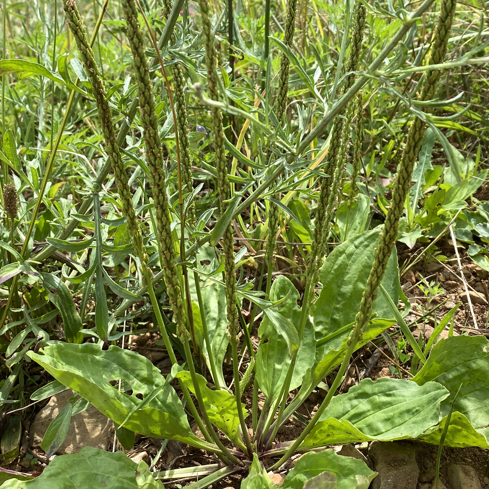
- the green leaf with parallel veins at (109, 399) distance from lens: 0.404m.
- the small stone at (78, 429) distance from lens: 0.473m.
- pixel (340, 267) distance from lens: 0.473m.
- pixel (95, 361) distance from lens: 0.429m.
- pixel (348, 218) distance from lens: 0.534m.
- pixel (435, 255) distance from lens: 0.551m.
